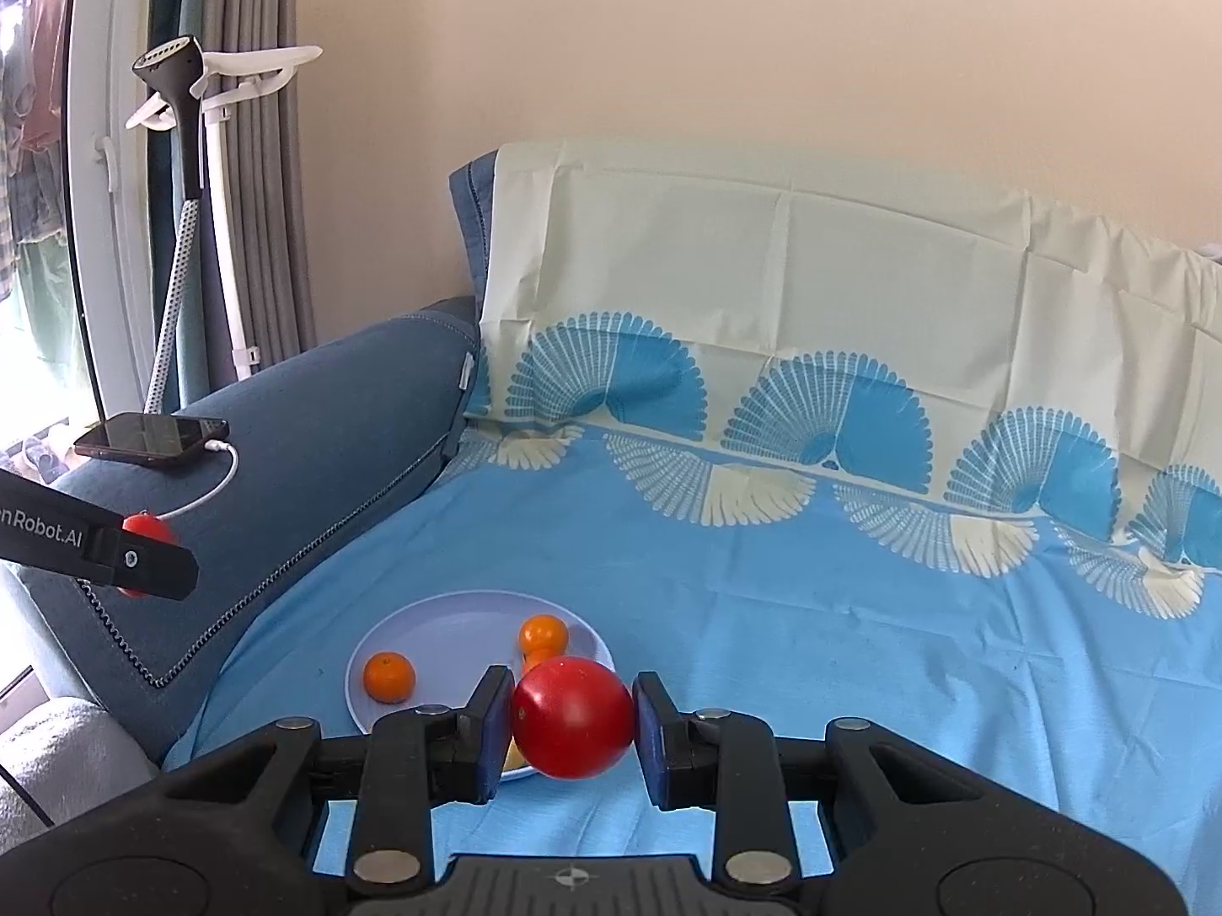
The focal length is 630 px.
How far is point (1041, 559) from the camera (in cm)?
58.0
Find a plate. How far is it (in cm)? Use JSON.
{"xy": [452, 634], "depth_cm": 49.8}
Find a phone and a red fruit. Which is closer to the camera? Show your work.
Phone: at (134, 436), depth ≈ 44.2 cm
Red fruit: at (574, 715), depth ≈ 12.6 cm
Compare the depths: 12.6 < 44.2
Closer to the camera: red fruit
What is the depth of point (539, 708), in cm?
12.8
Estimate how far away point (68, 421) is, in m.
1.838
